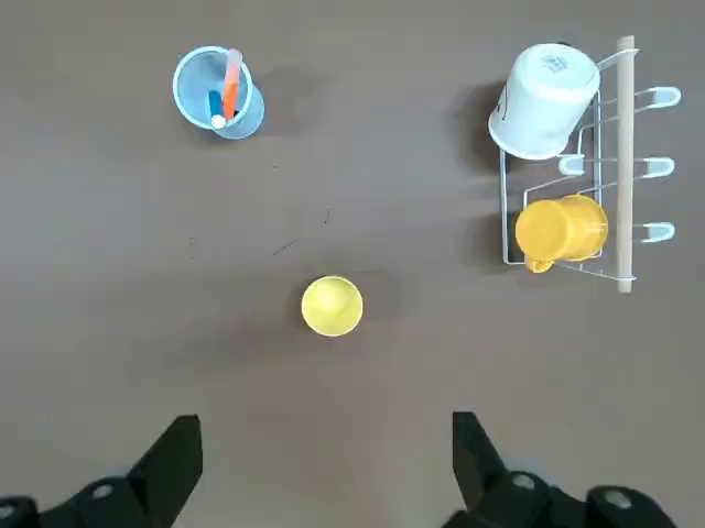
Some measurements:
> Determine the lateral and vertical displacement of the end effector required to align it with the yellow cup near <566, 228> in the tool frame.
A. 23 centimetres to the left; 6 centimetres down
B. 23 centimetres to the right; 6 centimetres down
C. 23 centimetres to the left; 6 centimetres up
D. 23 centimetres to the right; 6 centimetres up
D. 23 centimetres to the right; 6 centimetres up
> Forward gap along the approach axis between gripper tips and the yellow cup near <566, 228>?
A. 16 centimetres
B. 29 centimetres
B. 29 centimetres
